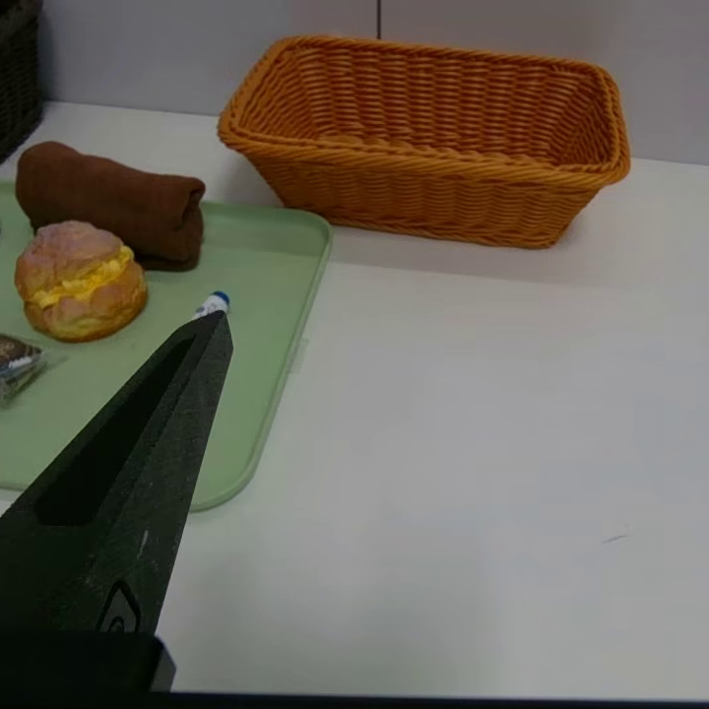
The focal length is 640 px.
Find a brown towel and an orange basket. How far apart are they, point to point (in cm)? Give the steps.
Brown towel: pixel (73, 185), depth ~ 42.9 cm
Orange basket: pixel (406, 170), depth ~ 42.8 cm
Difference in the image plane ~ 22.5 cm
Depth difference = 42.9 - 42.8 = 0.1 cm
Distance = sqrt(difference in the image plane**2 + depth difference**2) = sqrt(22.5**2 + 0.1**2) = 22.5 cm
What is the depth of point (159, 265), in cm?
46.2
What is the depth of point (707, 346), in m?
0.437
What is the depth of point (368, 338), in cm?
42.6
